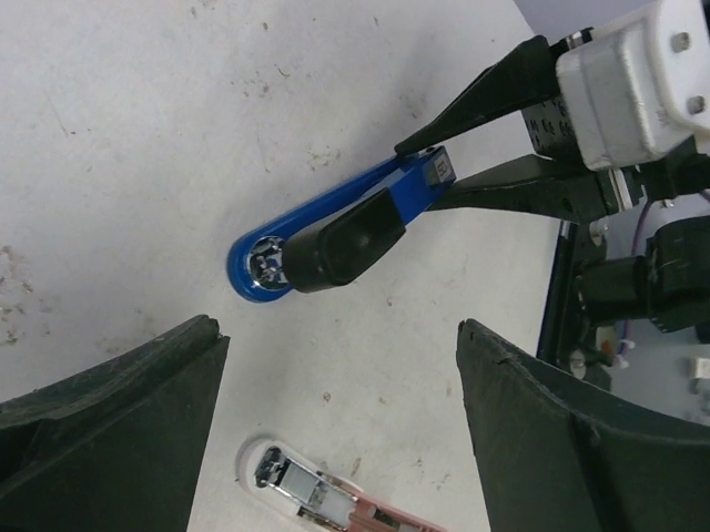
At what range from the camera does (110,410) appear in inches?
3.22

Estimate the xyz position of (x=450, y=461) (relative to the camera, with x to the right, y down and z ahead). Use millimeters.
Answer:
(66, 135, 328)

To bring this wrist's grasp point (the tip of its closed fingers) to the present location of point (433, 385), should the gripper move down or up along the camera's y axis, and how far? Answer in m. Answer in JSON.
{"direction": "down", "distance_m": 0.063}

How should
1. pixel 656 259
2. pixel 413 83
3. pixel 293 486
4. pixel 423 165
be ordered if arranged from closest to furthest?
1. pixel 293 486
2. pixel 423 165
3. pixel 413 83
4. pixel 656 259

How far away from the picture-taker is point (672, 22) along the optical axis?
0.454 feet

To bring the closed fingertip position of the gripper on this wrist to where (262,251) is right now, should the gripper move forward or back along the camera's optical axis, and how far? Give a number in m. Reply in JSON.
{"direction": "forward", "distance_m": 0.091}

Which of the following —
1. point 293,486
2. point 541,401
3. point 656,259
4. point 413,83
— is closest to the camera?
point 541,401

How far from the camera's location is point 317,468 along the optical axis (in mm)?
248

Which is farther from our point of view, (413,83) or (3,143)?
(413,83)

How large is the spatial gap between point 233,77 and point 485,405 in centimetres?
22.7

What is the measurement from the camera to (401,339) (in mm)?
316

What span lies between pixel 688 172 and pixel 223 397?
20.9 cm

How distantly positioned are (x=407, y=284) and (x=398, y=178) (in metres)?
0.10

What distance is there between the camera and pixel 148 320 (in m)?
0.21

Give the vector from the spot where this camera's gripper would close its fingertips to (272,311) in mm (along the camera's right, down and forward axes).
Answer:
(-38, 6, 106)

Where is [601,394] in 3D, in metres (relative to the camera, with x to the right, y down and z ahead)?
(0.045, 0.023, 0.087)

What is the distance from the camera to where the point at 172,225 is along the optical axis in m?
0.23

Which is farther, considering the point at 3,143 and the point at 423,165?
the point at 423,165

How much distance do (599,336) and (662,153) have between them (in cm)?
39.8

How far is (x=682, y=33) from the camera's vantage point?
141 mm

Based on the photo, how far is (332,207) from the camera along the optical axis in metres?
0.28

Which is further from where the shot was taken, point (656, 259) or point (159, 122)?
point (656, 259)

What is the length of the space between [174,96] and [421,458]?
0.26 metres

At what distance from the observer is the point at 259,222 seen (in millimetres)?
260

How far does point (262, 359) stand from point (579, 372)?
34.2 cm

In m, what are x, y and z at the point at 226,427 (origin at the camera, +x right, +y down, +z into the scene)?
(-0.061, 0.077, 0.228)

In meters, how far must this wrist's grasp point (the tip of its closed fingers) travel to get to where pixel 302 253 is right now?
0.07
